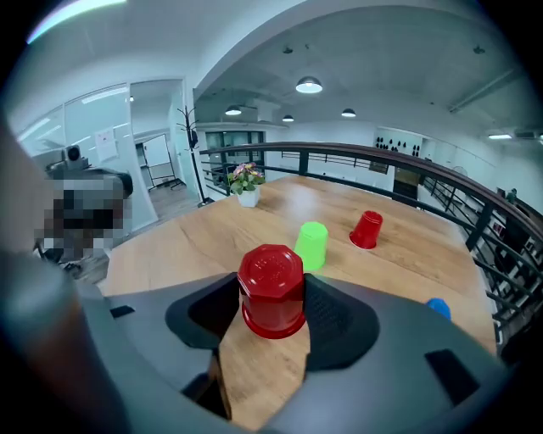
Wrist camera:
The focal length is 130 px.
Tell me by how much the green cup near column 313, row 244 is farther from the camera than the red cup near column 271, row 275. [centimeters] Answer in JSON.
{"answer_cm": 12.9}
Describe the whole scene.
A gripper holds a red cup above a light wooden table in a bright, white-walled indoor space. A bright green cup, another red cup, a small blue object and a potted plant with flowers are on the table. Behind it are a dark railing, a coat stand and glass partitions, with round lamps on the ceiling.
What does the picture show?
A wide-angle view of a gripper holding a red cup over a wooden table with other colourful cups and a potted plant.
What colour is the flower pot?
White
